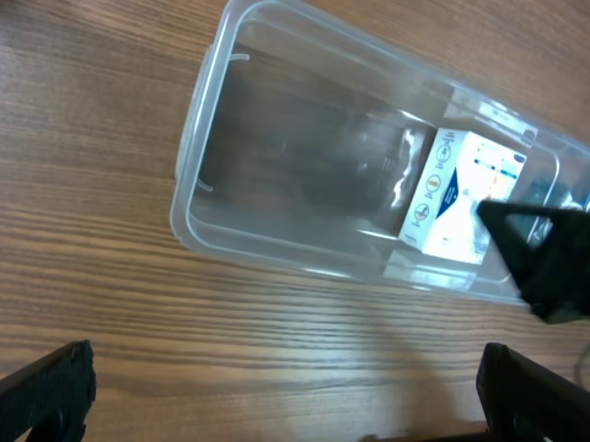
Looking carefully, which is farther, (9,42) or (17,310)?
(17,310)

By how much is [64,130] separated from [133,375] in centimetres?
19.5

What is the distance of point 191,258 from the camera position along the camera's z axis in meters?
0.307

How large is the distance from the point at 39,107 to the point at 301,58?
177mm

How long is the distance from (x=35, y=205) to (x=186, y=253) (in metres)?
0.105

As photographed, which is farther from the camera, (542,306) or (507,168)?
(507,168)

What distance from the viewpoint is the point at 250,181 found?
30.7 cm

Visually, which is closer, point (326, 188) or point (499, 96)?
point (326, 188)

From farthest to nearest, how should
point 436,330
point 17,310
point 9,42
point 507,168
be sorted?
1. point 436,330
2. point 507,168
3. point 17,310
4. point 9,42

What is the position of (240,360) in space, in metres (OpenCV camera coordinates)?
(-0.048, 0.123, 0.352)

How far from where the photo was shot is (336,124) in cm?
31.9

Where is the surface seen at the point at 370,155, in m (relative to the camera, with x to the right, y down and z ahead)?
(0.064, -0.056, 0.339)

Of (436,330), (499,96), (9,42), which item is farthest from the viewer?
(436,330)

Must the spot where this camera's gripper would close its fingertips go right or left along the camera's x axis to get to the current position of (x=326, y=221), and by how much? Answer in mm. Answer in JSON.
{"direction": "right", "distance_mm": 29}

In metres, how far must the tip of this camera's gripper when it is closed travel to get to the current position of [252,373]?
0.288

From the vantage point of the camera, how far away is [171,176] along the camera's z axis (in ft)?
0.929

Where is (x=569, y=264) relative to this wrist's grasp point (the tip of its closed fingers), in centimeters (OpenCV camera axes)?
(16.6, -0.8, 14.3)

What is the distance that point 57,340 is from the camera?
28.7 centimetres

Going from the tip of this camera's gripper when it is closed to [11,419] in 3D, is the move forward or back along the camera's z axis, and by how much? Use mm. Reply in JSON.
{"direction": "back", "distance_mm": 28}

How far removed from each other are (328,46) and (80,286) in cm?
25.3

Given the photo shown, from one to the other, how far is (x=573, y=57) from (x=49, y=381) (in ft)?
1.605

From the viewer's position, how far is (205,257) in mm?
311

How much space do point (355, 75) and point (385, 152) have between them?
0.230 ft

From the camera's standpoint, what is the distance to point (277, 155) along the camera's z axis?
12.15 inches

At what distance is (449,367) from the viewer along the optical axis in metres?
0.461

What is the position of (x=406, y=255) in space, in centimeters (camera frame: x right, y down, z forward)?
(10.7, 3.4, 38.6)

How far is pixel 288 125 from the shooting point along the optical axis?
30.5 cm
